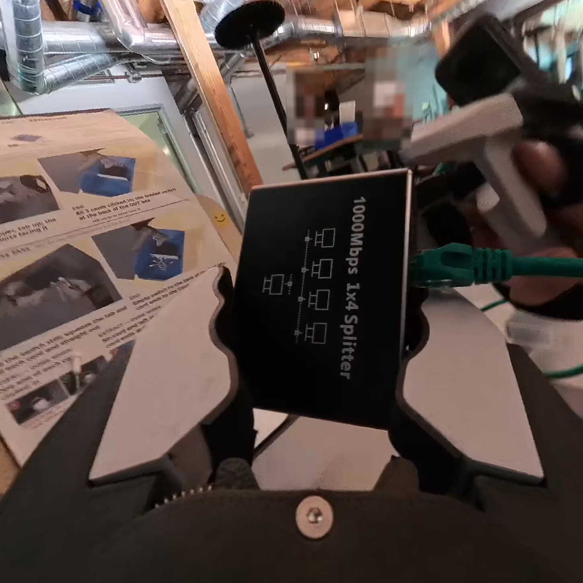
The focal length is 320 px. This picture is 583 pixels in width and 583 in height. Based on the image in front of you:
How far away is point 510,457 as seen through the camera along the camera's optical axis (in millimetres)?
57

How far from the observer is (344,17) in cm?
419.0

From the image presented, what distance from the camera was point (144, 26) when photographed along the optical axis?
291.2 centimetres

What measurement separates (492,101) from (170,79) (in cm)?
491.0

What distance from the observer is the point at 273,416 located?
0.48 meters

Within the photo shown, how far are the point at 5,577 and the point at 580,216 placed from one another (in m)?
0.23

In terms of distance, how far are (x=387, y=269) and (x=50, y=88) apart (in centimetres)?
384.6

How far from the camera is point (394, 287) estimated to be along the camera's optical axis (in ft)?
0.32

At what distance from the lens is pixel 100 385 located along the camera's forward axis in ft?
0.27

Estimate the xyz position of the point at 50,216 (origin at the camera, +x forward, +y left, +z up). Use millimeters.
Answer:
(387, 258, 82)

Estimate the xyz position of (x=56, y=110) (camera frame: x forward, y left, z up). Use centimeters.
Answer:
(335.3, 218.0, 171.3)

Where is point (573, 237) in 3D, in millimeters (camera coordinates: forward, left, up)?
(163, -157, 30)

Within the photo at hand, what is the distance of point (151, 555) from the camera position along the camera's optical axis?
0.05 metres

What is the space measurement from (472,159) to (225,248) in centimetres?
37.9

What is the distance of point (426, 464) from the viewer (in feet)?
0.22

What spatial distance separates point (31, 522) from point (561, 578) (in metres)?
0.08

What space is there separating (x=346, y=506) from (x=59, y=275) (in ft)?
1.34

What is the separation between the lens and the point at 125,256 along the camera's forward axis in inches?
15.95
